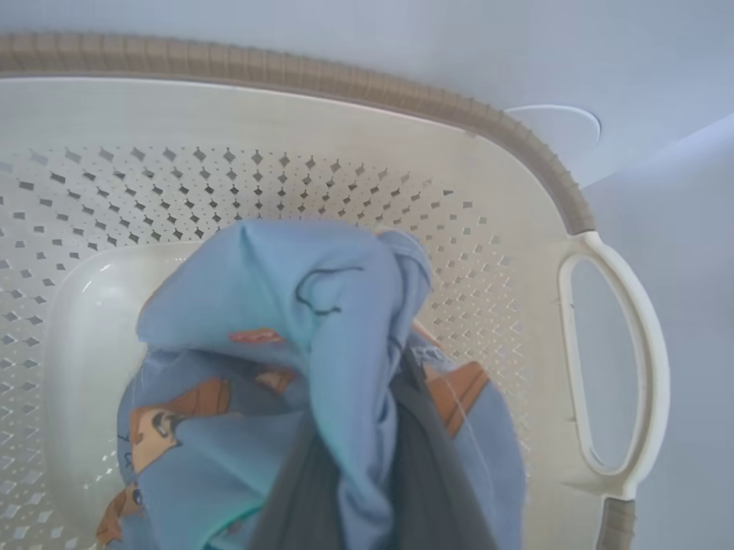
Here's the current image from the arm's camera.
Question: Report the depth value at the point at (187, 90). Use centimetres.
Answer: approximately 15.3 centimetres

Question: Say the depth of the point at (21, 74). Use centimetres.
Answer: approximately 13.5 centimetres

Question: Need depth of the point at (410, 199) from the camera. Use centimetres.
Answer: approximately 22.5 centimetres

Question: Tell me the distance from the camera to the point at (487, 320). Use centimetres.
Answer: approximately 22.4 centimetres

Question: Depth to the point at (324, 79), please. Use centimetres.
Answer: approximately 15.7 centimetres

